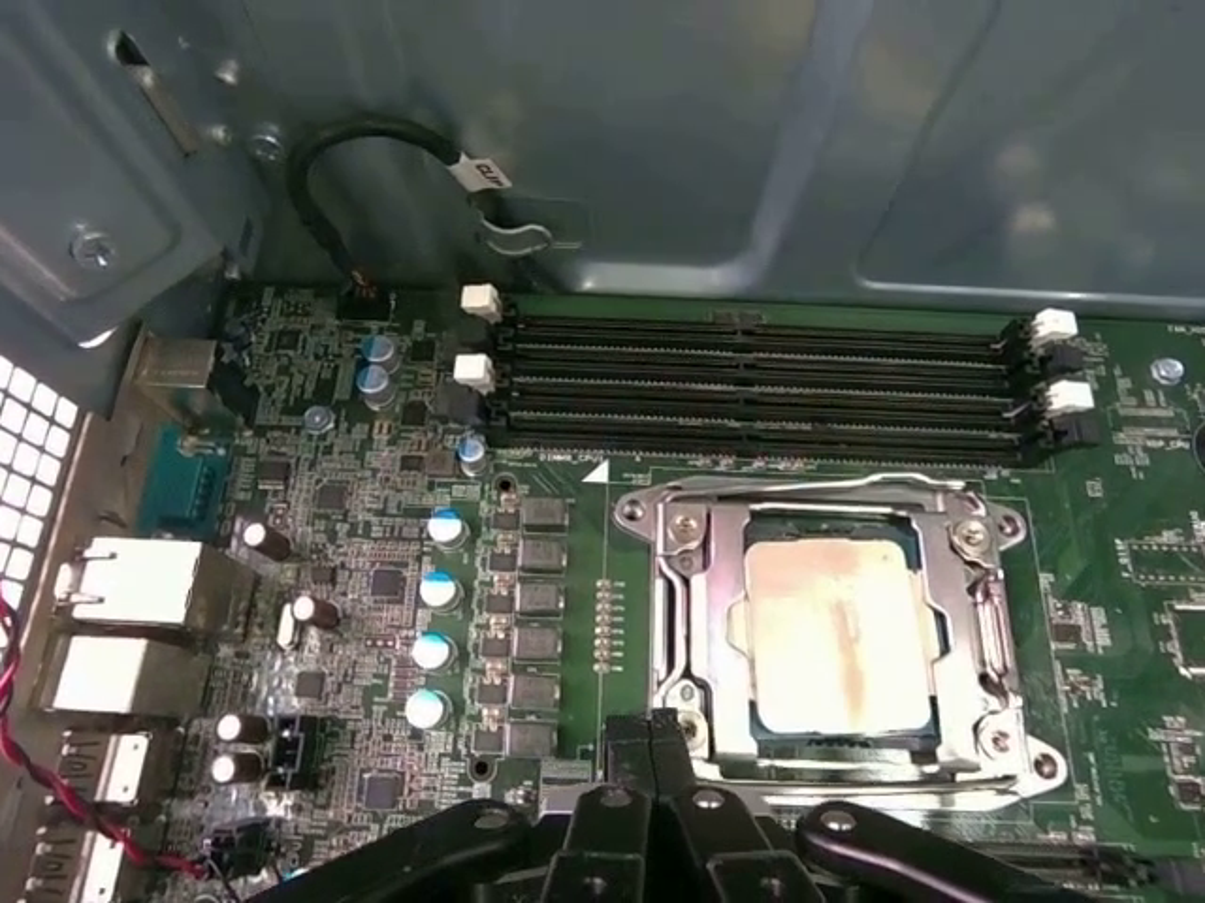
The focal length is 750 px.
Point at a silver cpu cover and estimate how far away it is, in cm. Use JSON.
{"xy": [835, 659], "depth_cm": 16.6}
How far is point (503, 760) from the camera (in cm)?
16.5
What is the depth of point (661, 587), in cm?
17.5
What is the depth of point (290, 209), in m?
0.173
